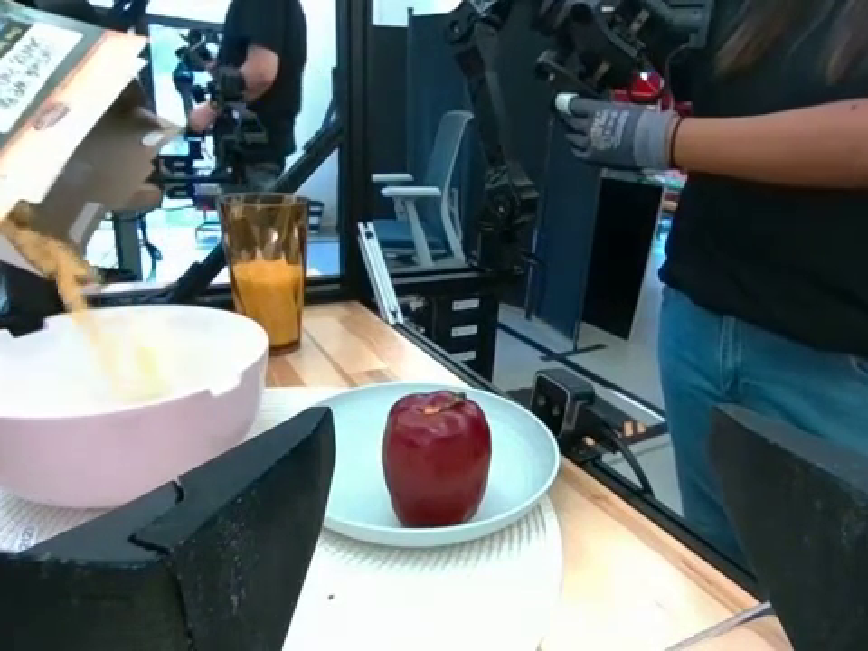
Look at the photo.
The apple: how wide (cm)?

6cm

Quick one: depth of the apple (cm)?

33cm

If I'm looking through this camera, how far away is the person (cm)?

57cm

